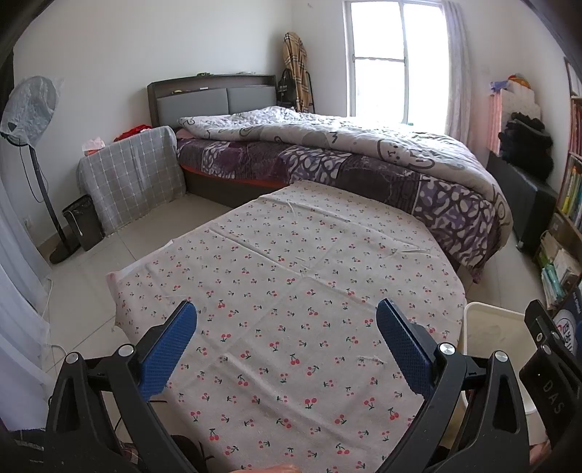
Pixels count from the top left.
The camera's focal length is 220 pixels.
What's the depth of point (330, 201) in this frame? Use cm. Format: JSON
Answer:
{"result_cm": 63.3}
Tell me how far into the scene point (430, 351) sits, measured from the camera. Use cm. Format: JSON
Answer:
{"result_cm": 6.4}
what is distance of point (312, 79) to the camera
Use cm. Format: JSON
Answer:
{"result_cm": 239.3}
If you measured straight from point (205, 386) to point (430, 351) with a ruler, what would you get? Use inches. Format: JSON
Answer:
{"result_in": 11.1}
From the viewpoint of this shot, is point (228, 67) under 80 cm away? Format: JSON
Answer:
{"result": false}
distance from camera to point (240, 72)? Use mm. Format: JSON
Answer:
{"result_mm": 1839}
